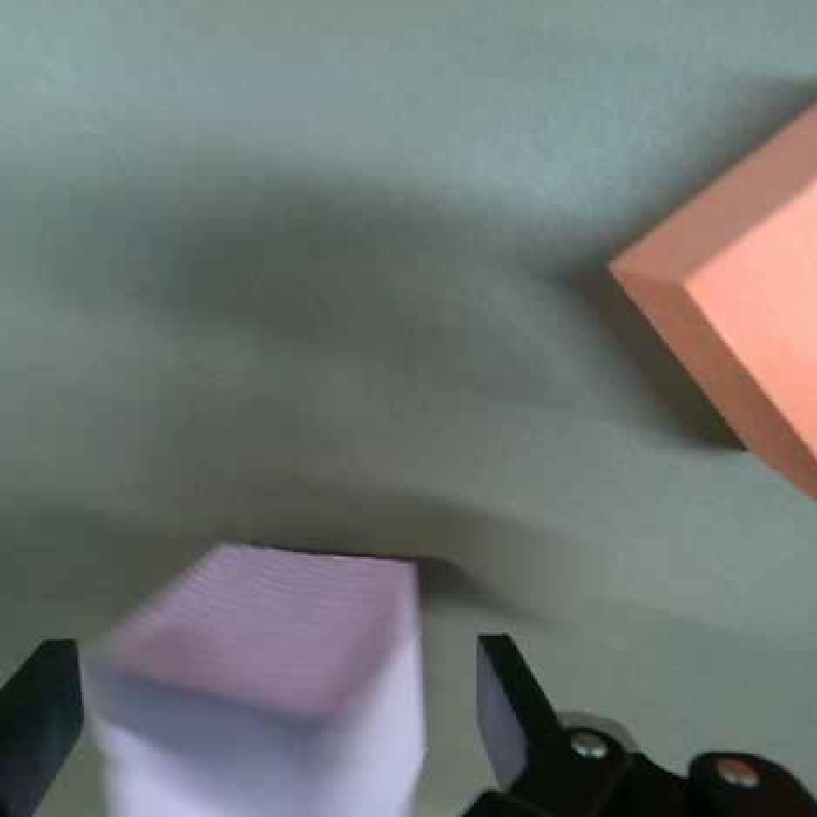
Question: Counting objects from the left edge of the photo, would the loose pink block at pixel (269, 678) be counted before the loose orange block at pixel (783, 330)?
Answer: yes

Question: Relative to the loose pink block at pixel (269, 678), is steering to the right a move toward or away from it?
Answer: away from

